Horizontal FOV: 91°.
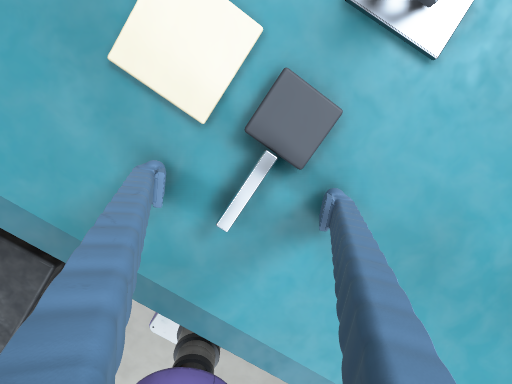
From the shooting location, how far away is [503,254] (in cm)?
33.5

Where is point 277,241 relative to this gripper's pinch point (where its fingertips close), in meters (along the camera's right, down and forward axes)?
(0.040, 0.061, 0.016)

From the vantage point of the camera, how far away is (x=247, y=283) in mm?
329

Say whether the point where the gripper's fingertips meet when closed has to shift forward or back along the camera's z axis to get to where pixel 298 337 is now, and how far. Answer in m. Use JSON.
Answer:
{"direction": "forward", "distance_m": 0.046}

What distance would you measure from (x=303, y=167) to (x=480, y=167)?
0.224 m

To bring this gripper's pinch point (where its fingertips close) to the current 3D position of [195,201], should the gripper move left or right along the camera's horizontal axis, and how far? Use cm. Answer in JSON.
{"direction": "left", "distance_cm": 6.0}

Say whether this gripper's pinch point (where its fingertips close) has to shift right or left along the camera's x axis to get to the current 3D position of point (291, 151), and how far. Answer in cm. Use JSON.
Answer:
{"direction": "right", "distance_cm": 5.2}

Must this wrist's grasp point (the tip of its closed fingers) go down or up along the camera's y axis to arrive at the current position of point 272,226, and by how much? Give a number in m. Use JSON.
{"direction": "down", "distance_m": 0.041}

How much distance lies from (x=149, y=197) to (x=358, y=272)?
0.153 metres

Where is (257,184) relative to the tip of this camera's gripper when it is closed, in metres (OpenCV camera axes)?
(0.015, -0.010, -0.030)

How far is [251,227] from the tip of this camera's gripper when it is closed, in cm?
4.4

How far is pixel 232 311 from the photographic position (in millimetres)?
337

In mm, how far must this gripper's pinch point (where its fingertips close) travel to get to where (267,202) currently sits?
30

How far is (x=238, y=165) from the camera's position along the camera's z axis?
297 mm

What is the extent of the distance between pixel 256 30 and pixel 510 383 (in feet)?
2.001

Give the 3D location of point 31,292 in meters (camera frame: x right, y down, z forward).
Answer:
(-0.804, 0.360, 0.900)

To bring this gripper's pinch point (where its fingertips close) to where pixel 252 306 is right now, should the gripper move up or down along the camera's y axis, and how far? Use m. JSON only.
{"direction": "down", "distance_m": 0.151}

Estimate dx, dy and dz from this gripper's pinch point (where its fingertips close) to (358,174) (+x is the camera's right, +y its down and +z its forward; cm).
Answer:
(13.8, -2.3, 0.2)

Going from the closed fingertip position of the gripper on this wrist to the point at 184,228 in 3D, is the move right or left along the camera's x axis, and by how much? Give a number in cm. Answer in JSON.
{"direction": "left", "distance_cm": 7.5}

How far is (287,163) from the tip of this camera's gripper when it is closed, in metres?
0.062
